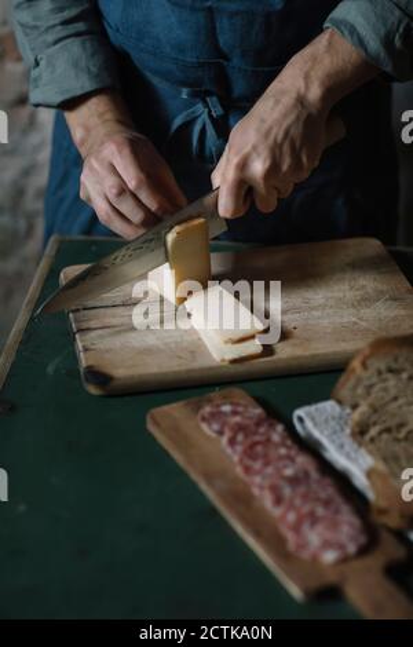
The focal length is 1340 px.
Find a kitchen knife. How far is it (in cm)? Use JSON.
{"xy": [147, 248], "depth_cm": 122.2}
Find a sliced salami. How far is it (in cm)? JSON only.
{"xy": [287, 482], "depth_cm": 101.3}
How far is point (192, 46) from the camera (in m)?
1.299
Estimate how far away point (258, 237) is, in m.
1.404
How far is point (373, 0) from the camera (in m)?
1.241
